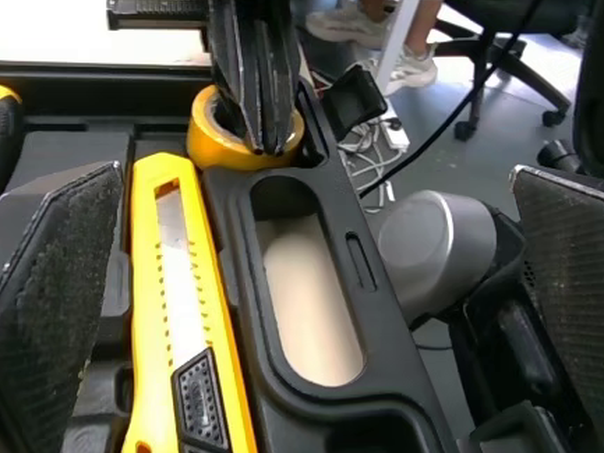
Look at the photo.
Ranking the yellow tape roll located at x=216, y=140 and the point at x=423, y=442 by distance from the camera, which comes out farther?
the yellow tape roll located at x=216, y=140
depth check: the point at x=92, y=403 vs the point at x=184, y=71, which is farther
the point at x=184, y=71
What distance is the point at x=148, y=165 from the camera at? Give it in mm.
around 216 mm
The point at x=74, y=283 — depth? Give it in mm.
around 76 mm
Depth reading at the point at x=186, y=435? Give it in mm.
around 148 mm
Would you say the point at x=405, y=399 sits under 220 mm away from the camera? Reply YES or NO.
YES
